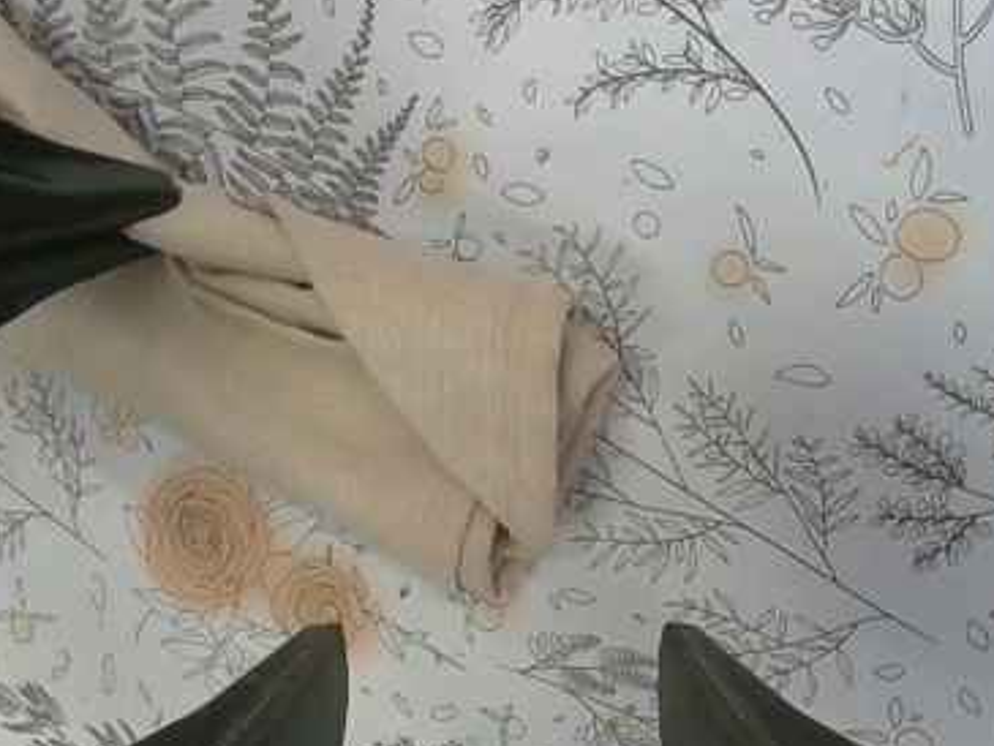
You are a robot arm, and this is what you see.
| left/right shift for the napkin near column 415, row 393 | Left 0.019m |
| the napkin near column 415, row 393 approach-axis distance ahead of gripper | 0.086m |
